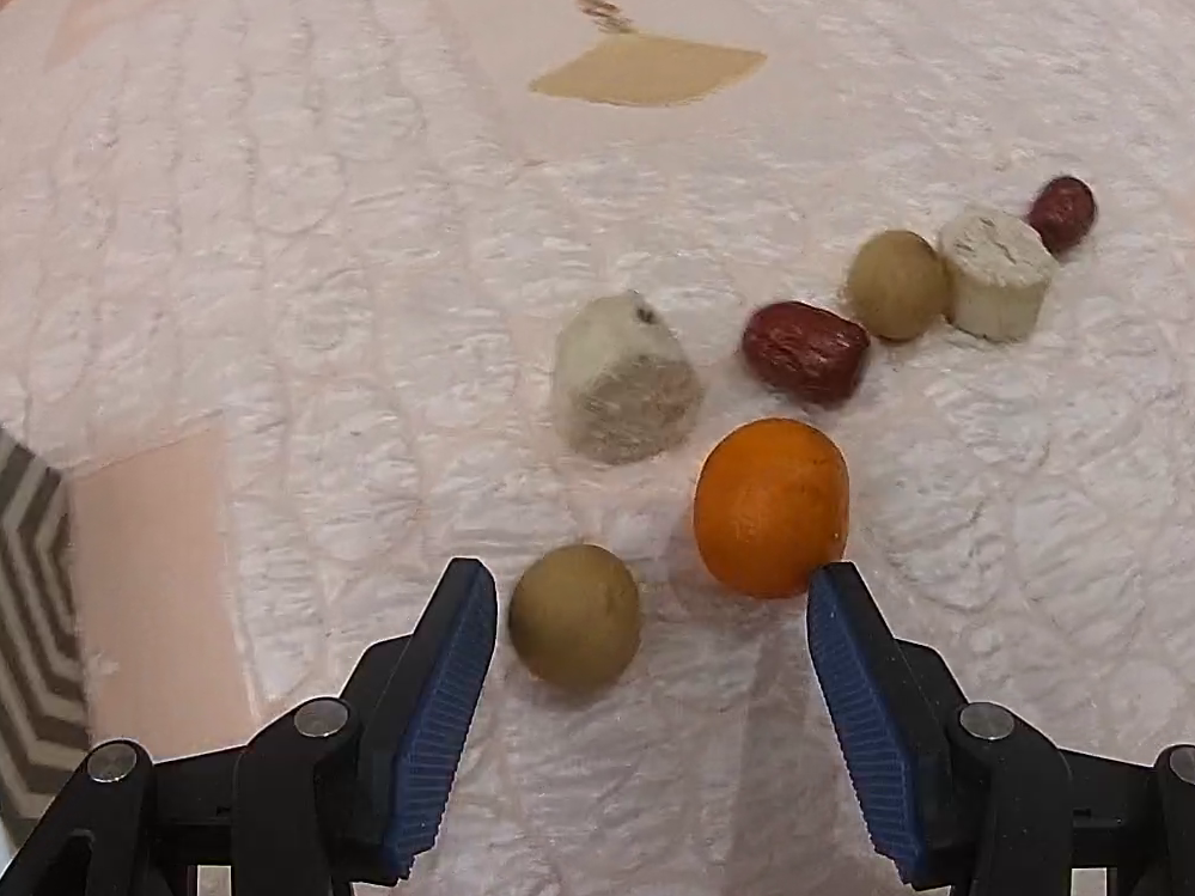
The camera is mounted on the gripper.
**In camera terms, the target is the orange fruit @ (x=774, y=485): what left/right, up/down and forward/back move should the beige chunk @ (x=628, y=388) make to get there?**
right: 2.4 cm, down: 1.6 cm, back: 1.7 cm

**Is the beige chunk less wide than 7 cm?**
yes

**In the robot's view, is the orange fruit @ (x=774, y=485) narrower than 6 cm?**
yes

